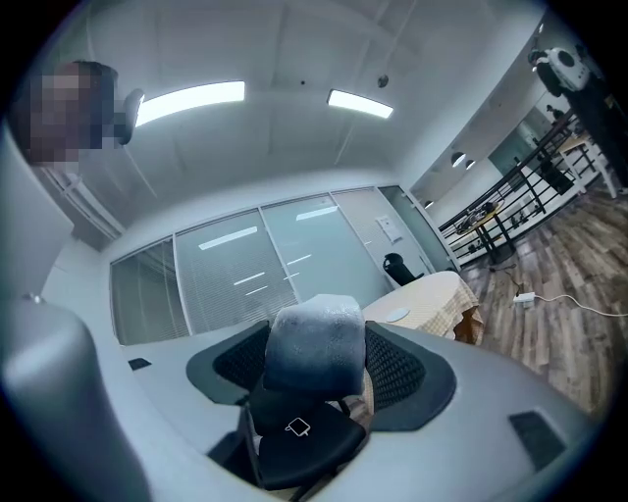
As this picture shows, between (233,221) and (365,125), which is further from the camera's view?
(365,125)

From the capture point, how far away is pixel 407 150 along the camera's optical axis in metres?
2.603

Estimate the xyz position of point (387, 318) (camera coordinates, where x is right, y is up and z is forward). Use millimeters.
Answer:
(448, -429, 821)

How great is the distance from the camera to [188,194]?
159.8 cm

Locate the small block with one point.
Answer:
[298,426]

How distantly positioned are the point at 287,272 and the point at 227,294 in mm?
636

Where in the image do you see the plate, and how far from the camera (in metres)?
[396, 315], 0.762 metres

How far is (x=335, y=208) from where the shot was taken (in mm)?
2096

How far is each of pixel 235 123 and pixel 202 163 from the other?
842 mm

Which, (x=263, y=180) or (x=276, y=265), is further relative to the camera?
(x=263, y=180)

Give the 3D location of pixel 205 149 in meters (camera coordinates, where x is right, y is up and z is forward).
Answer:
(-1.703, 1.555, 1.736)

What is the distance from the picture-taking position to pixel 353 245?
74.14 inches

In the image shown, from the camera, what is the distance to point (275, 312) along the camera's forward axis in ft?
4.344

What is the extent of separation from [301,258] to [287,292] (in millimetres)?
405

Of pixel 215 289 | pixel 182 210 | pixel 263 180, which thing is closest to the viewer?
pixel 215 289

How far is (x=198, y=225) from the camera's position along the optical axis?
4.772 feet

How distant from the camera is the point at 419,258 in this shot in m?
2.126

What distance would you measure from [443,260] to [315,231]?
269.5 cm

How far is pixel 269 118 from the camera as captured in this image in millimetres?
1815
